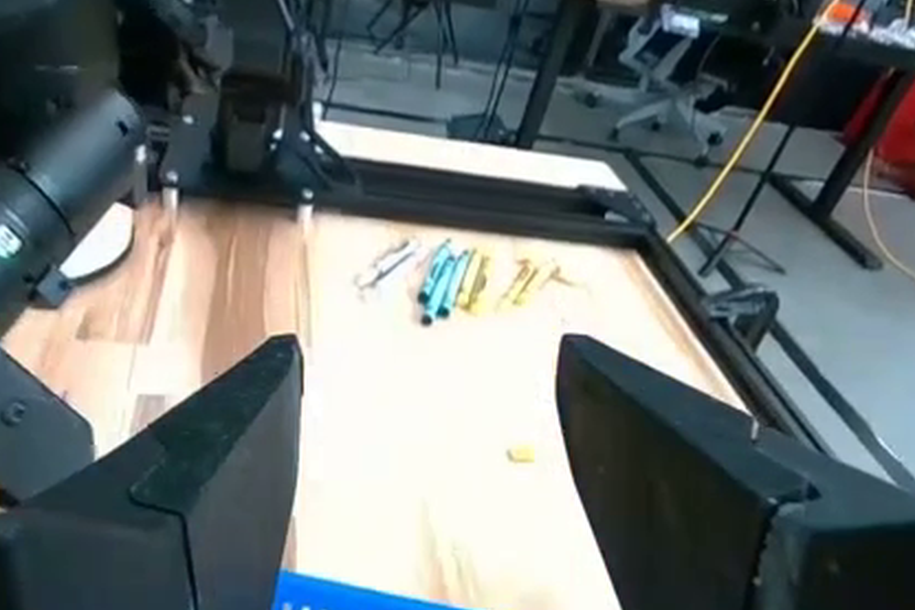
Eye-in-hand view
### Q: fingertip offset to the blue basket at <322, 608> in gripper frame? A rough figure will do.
left: 3 cm, down: 17 cm, forward: 11 cm

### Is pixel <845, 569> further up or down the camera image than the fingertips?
down

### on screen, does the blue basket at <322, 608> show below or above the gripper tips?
below

